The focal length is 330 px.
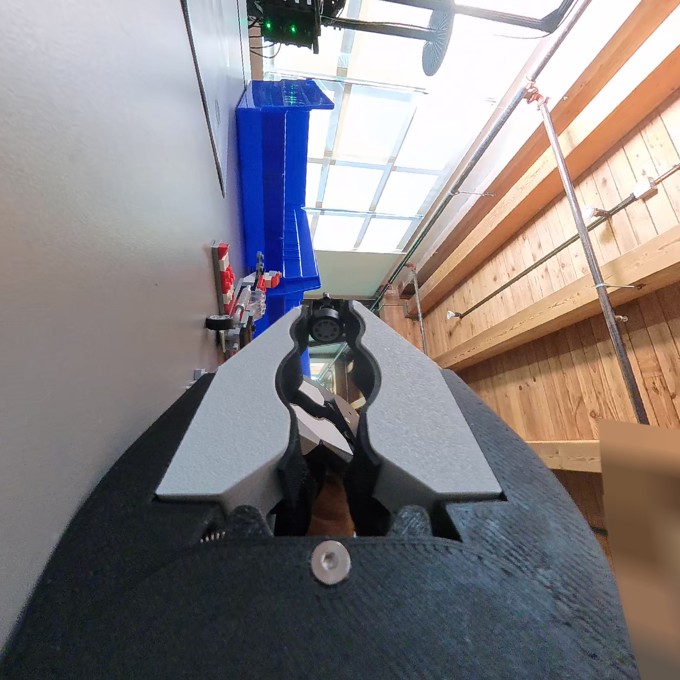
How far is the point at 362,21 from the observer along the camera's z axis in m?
2.100

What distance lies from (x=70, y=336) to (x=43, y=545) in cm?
3.6

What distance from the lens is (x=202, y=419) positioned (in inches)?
3.11

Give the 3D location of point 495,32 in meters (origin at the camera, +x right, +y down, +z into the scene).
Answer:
(1.121, -2.234, 2.438)

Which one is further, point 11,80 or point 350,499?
point 350,499

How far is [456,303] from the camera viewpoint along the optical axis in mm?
4832

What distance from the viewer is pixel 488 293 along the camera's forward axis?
4146mm

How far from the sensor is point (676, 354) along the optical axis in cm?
225.2

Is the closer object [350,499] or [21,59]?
[21,59]

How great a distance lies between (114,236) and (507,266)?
169.24 inches

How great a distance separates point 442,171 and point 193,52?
4081 mm

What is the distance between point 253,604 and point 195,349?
0.426 feet

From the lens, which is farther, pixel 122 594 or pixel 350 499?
pixel 350 499

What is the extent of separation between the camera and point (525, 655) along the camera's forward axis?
4.2cm

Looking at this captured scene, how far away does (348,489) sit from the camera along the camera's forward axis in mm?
236

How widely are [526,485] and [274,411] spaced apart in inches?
2.24

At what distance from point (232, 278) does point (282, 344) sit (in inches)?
5.74

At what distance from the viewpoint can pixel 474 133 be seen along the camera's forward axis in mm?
3226

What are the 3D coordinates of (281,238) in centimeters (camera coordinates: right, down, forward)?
(-7.7, -13.0, 41.8)

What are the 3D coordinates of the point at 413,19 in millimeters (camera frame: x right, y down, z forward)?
(501, -2224, 2316)

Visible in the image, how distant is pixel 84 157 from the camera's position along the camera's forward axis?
0.215 feet
